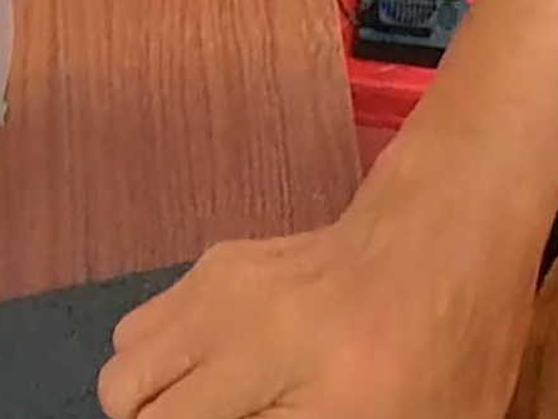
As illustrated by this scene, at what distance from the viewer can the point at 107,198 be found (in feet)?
1.004

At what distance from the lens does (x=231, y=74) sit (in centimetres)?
32.5

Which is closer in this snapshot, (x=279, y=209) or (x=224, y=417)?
(x=224, y=417)

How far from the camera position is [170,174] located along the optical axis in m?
0.310

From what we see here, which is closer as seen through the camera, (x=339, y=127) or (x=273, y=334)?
(x=273, y=334)

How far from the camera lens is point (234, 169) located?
312 millimetres

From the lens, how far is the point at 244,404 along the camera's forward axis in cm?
19.5

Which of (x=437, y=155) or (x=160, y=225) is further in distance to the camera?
(x=160, y=225)

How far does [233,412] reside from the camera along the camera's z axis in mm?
197

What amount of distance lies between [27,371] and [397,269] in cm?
13.4

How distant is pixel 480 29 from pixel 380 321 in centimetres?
11.9

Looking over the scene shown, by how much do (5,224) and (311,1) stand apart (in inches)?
5.90

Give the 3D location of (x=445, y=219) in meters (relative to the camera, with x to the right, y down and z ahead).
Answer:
(0.045, 0.003, 0.229)

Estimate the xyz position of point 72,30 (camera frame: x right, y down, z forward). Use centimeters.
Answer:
(-8.2, -7.1, 32.2)

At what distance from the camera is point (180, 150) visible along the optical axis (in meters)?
0.313

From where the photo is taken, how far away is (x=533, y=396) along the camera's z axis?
1.155 feet

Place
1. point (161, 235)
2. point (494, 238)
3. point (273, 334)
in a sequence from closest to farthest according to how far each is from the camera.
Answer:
point (273, 334) < point (494, 238) < point (161, 235)

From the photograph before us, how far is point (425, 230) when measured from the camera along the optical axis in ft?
0.742

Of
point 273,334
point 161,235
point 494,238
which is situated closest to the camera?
point 273,334

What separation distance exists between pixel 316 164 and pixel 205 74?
0.183ft

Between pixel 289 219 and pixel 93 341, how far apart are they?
84 millimetres

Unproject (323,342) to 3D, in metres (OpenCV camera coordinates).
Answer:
(0.010, 0.030, 0.189)

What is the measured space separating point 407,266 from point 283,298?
37mm
